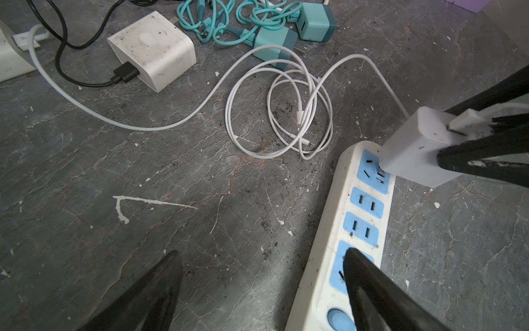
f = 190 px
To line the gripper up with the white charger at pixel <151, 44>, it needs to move 10.6 cm left.
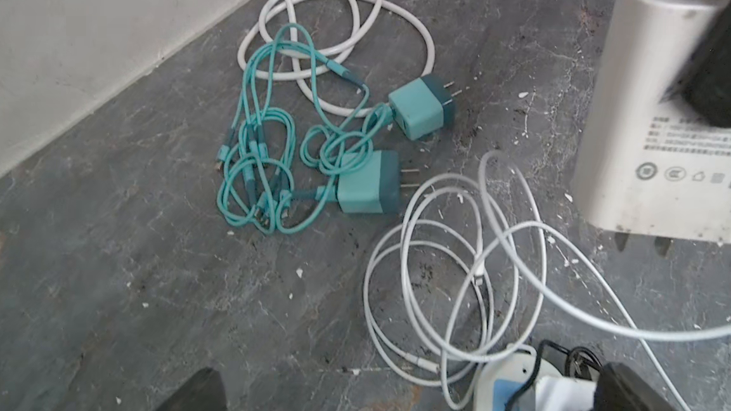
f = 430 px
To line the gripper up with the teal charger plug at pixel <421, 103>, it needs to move 1.2 cm right.
